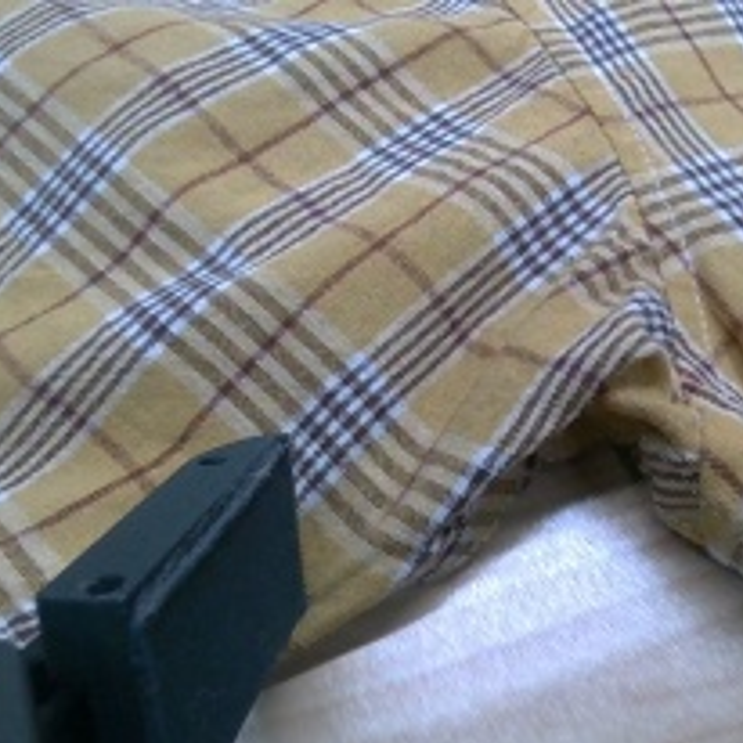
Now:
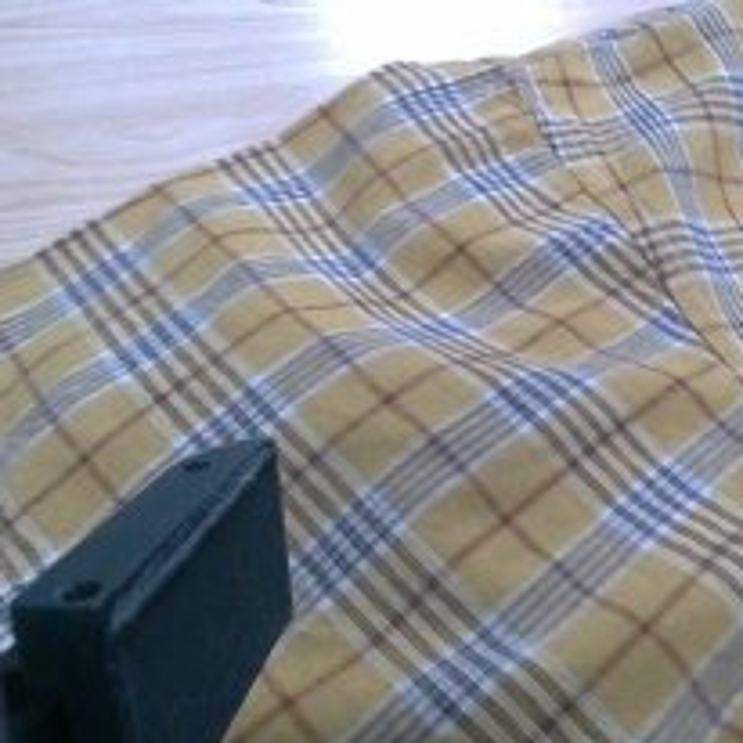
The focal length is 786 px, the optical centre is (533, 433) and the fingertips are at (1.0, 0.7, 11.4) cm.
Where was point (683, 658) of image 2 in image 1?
[424, 272]
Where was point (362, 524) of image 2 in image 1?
[81, 166]
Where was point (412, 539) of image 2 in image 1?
[133, 174]
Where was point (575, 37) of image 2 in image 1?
out of view
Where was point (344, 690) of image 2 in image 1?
[53, 325]
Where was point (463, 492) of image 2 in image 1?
[193, 127]
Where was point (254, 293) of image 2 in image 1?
out of view
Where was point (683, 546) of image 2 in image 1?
[441, 173]
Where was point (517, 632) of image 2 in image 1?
[243, 255]
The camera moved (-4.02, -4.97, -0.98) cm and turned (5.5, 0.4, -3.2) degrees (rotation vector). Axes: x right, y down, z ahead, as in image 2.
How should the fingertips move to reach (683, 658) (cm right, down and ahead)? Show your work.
In image 1: (424, 272)
Lens distortion: small
Corrected for the turn = (424, 272) rotated by (-5.5, -0.4, 3.2) degrees = (427, 343)
Parallax in y = 343 - 658 = -315 px
Pixels from centre = 343 - 433 = -90 px
Depth = (focal length * move down - pixels from centre * move ahead) / parallax = (786 * (-4.97) - (-90) * (-0.98)) / (-315) = (-3906.42 - 88.2) / (-315) = -3994.62 / (-315) = 12.7 cm
Right of the camera = (x - centre x) * depth / focal length = (683 - 533) * 12.7 / 786 = 2.4 cm
Down from the camera = (y - centre y) * depth / focal length = (658 - 433) * 12.7 / 786 = 3.6 cm
Offset = (right, down, depth) - fingertips = (2.4, 3.6, 12.7) - (1.0, 0.7, 11.4) = (1.4, 2.9, 1.3) cm
Would closing now pinch that exact spot? no
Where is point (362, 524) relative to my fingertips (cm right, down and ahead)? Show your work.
In image 1: (81, 166)
Lens distortion: small
Corrected for the turn = (81, 166) rotated by (-5.5, -0.4, 3.2) degrees = (100, 223)
Parallax in y = 223 - 524 = -301 px
Pixels from centre = 223 - 433 = -210 px
Depth = (focal length * move down - pixels from centre * move ahead) / parallax = (786 * (-4.97) - (-210) * (-0.98)) / (-301) = (-3906.42 - 205.8) / (-301) = -4112.22 / (-301) = 13.7 cm
Right of the camera = (x - centre x) * depth / focal length = (362 - 533) * 13.7 / 786 = -3.0 cm
Down from the camera = (y - centre y) * depth / focal length = (524 - 433) * 13.7 / 786 = 1.6 cm
Offset = (right, down, depth) - fingertips = (-3.0, 1.6, 13.7) - (1.0, 0.7, 11.4) = (-4.0, 0.9, 2.3) cm
Would closing now pinch that exact spot? no
